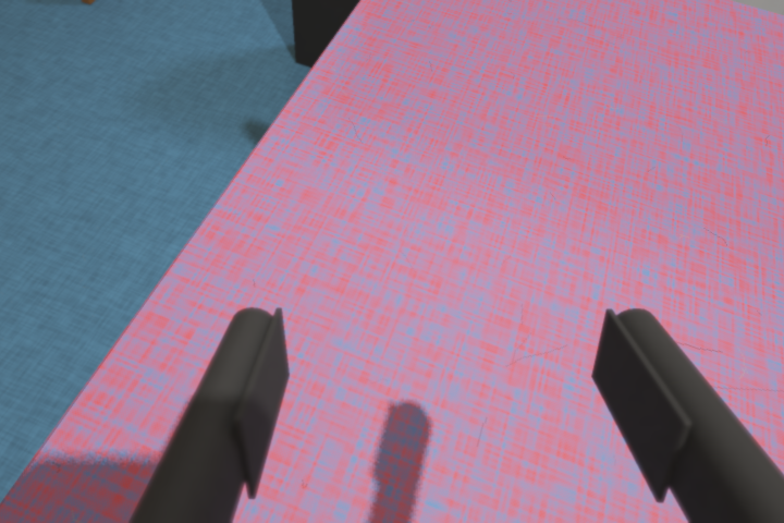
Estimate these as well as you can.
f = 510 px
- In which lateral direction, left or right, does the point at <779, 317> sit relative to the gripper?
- Right.
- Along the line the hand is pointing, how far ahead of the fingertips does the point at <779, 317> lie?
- 116 millimeters.
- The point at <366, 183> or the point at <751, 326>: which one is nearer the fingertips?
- The point at <366, 183>.
